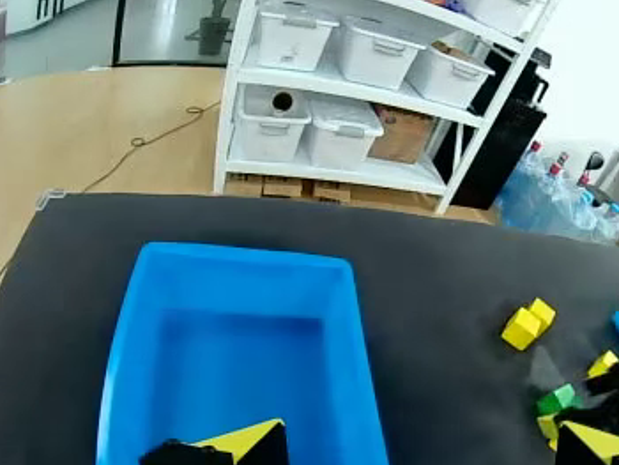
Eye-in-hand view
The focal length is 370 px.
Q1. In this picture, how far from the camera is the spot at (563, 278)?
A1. 46.7 cm

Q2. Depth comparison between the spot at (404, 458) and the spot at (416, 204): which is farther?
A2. the spot at (416, 204)

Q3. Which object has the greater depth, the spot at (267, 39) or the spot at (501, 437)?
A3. the spot at (267, 39)

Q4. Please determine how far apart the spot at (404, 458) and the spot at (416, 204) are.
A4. 175.1 cm

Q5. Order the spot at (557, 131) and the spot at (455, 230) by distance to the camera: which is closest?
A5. the spot at (455, 230)

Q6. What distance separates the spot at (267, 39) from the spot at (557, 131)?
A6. 183.7 cm

